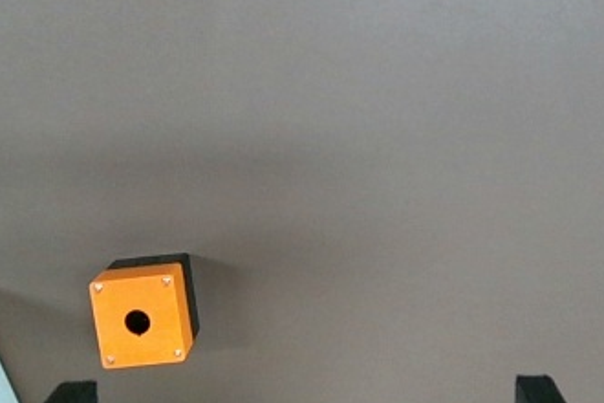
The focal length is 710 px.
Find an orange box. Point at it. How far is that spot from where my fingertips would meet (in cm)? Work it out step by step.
Where the fingertips would meet: pixel (307, 391), depth ≈ 16.4 cm
Orange box: pixel (143, 295), depth ≈ 59.1 cm
Forward = object depth − fingertip depth = 59.1 − 16.4 = 42.7 cm
Right of the fingertips ≈ -16.5 cm
Down from the fingertips ≈ 7.6 cm
Total distance = √(forward² + right² + down²) = √(42.7² + (-16.5)² + 7.6²) = 46.4 cm
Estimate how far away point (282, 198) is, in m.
0.644
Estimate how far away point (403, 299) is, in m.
0.659
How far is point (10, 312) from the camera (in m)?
0.654
